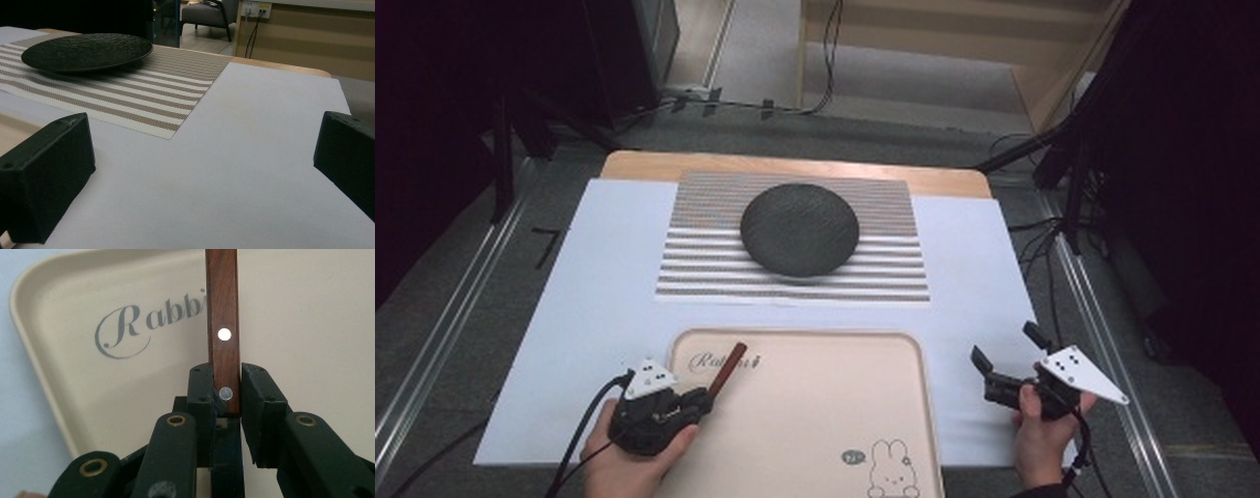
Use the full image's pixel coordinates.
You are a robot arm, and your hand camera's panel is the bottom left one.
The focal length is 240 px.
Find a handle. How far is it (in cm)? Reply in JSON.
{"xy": [223, 315], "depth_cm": 10.0}
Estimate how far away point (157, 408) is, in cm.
12.2
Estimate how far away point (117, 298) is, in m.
0.141
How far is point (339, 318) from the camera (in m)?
0.185
